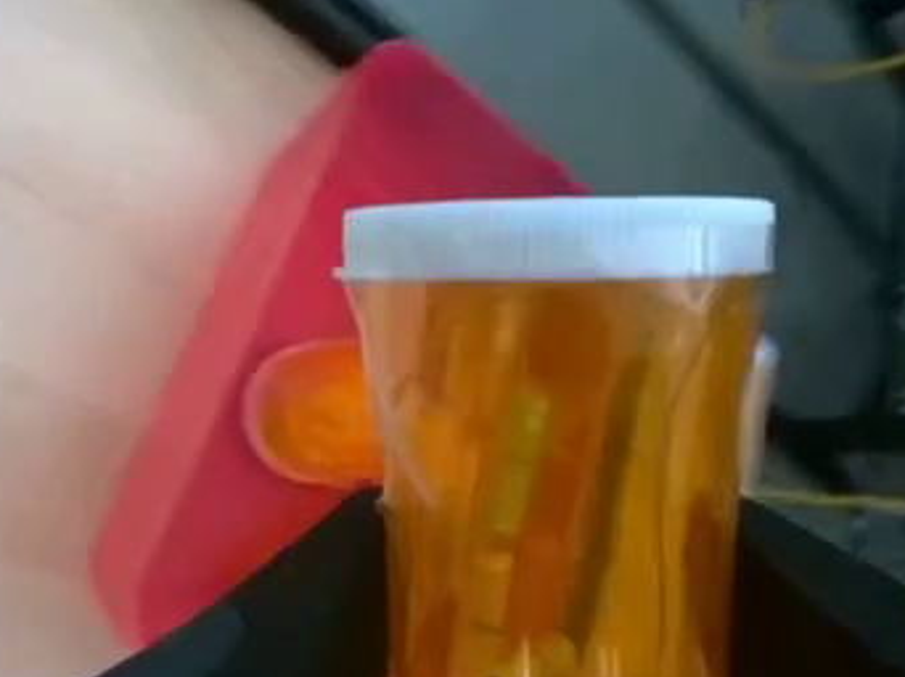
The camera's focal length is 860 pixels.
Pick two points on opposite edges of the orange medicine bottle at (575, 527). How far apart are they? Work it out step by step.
Physical size ≈ 3.6 cm
Endpoints: (387, 527), (734, 527)
Apparent size = 734 - 387 = 347 px
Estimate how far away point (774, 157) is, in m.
2.146
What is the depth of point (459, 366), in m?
0.081
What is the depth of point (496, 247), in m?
0.077
